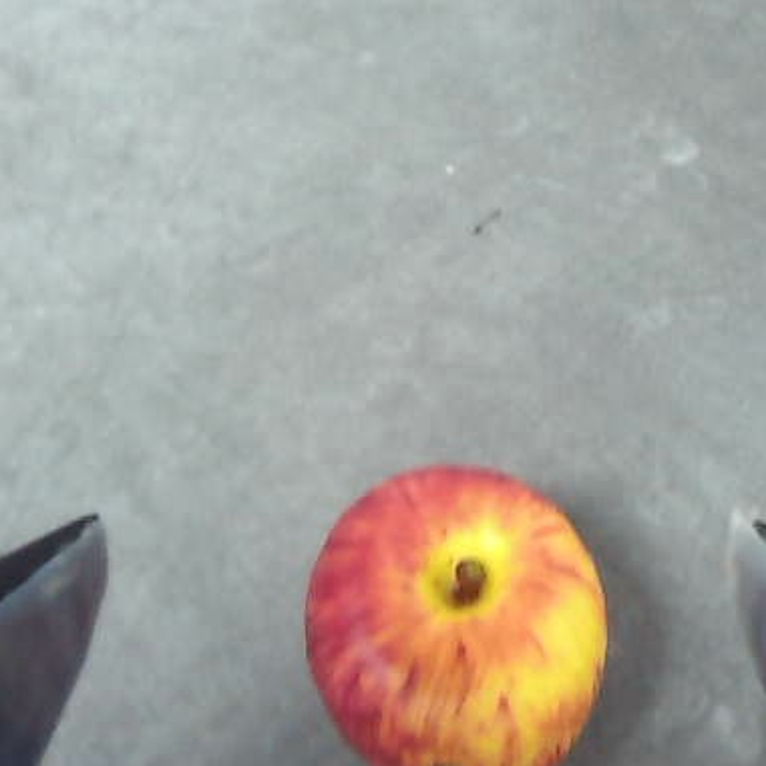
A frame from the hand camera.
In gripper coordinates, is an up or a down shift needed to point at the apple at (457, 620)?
Down.
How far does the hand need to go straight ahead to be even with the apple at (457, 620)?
45 millimeters.
